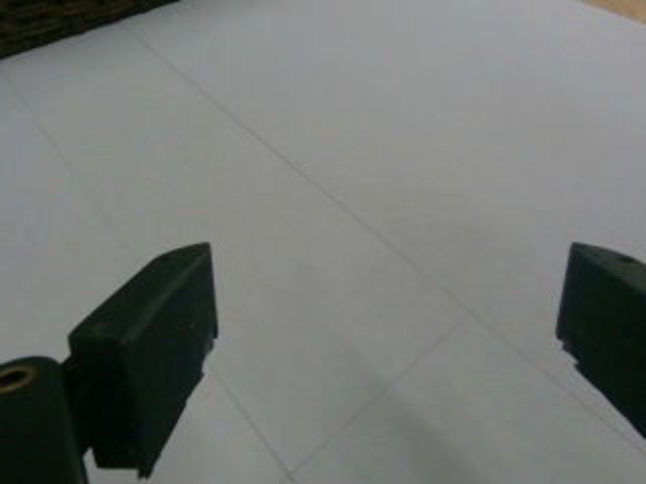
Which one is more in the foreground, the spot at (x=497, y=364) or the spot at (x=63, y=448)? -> the spot at (x=63, y=448)
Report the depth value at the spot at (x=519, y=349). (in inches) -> 6.6in
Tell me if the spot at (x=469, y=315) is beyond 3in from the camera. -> yes
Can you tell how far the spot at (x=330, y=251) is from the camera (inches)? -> 8.0in
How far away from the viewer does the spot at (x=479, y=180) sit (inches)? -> 8.9in
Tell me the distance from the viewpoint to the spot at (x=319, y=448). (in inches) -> 5.9in
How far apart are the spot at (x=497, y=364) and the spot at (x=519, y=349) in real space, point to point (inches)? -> 0.4in
